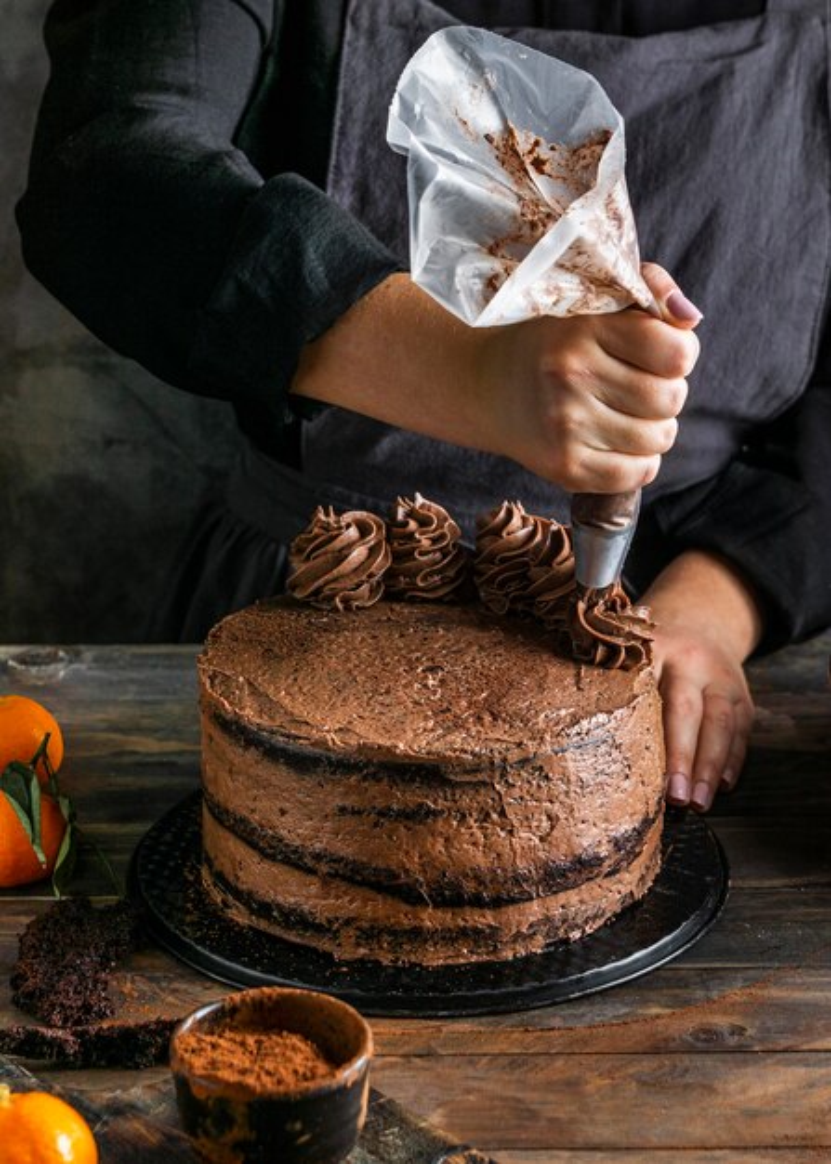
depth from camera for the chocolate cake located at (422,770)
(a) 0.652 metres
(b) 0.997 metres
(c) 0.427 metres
b
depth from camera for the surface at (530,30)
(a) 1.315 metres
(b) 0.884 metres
a
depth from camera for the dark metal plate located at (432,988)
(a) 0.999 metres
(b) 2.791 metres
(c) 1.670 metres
a
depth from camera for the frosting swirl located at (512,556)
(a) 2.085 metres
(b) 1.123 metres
b
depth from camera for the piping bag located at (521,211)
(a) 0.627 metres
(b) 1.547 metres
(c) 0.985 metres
c
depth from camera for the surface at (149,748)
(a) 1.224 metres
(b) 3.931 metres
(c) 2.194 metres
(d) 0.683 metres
a
